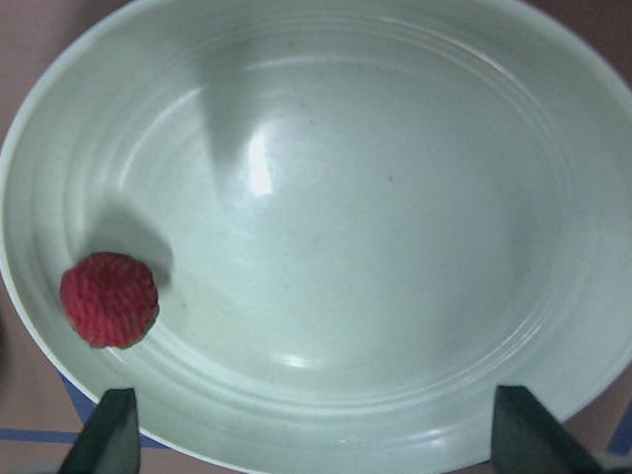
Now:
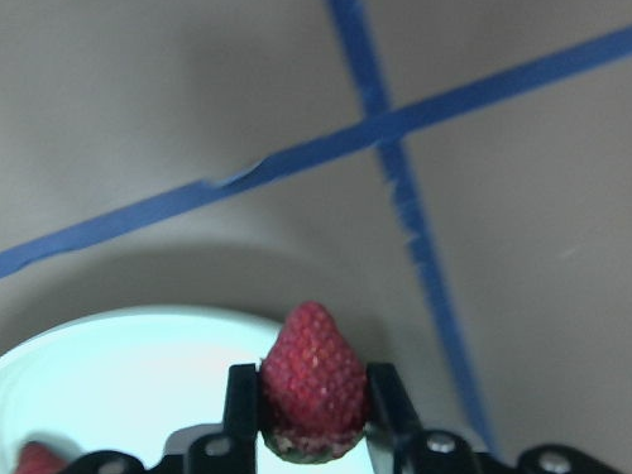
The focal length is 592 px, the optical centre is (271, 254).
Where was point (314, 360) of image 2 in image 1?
out of view
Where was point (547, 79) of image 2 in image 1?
out of view
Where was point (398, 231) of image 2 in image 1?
out of view
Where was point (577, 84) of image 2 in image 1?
out of view
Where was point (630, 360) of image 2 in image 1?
out of view
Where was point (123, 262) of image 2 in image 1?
out of view
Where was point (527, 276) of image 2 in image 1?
out of view
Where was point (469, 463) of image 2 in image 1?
on the gripper
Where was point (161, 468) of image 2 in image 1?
on the gripper
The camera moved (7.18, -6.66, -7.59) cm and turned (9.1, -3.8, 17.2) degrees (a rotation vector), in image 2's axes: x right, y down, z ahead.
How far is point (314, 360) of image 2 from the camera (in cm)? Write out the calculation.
In image 1: out of view, so can't triangulate
Estimated depth ≈ 14.3 cm
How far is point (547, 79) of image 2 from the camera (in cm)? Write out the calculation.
In image 1: out of view, so can't triangulate
Estimated depth ≈ 18.7 cm
